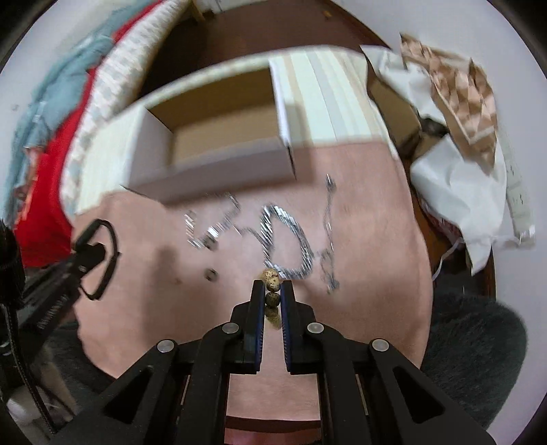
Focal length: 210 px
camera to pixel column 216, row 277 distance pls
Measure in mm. Maybe 221 mm.
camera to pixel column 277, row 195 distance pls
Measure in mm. Maybe 223 mm.
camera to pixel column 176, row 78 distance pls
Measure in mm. Maybe 936 mm.
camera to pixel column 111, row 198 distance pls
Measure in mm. Maybe 270 mm.
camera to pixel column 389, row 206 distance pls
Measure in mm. Maybe 198 mm.
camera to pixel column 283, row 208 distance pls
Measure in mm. Maybe 220 mm.
